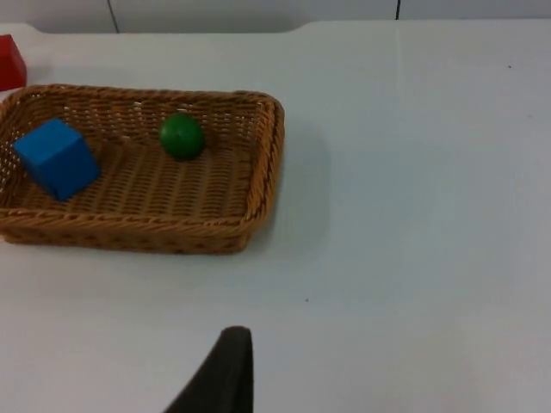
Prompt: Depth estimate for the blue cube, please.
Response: 48.2 cm

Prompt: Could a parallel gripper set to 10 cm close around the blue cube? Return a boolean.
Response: True

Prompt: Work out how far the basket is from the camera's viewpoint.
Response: 45.3 cm

